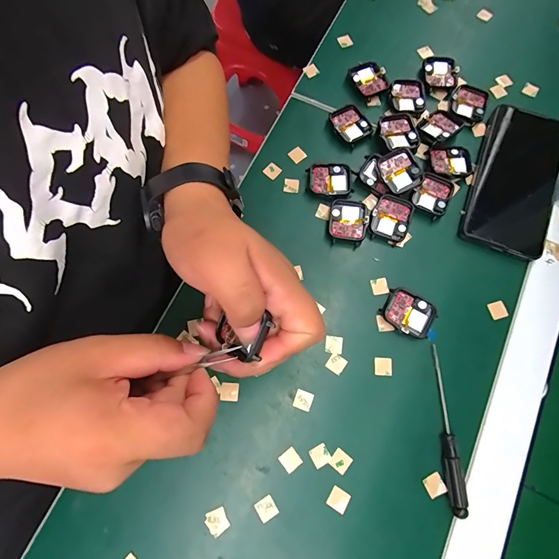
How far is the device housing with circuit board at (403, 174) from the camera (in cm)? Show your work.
Edge pixels: (387, 153), (412, 189)
Actual span parallel to the image plane ≈ 4.4 cm
Span in the image = √((412 − 387)² + (189 − 153)²) = 44 px
Focal length ≈ 330 px
Distance from the camera = focal length × actual span / span in the image = 330 × 4.4 / 44 = 33.0 cm
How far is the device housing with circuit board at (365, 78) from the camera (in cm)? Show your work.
Edge pixels: (353, 86), (385, 70)
Actual span parallel to the image plane ≈ 4.1 cm
Span in the image = √((385 − 353)² + (86 − 70)²) = 36 px
Distance from the camera = focal length × actual span / span in the image = 330 × 4.1 / 36 = 37.6 cm
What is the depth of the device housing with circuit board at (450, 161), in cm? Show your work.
Edge pixels: (429, 163), (471, 163)
Actual span parallel to the image plane ≈ 4.5 cm
Span in the image = 471 − 429 = 42 px
Distance from the camera = focal length × actual span / span in the image = 330 × 4.5 / 42 = 35.4 cm
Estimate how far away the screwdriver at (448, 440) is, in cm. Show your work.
Edge pixels: (431, 341), (461, 519)
Actual span parallel to the image plane ≈ 15.3 cm
Span in the image = √((461 − 431)² + (519 − 341)²) = 181 px
Distance from the camera = focal length × actual span / span in the image = 330 × 15.3 / 181 = 27.9 cm
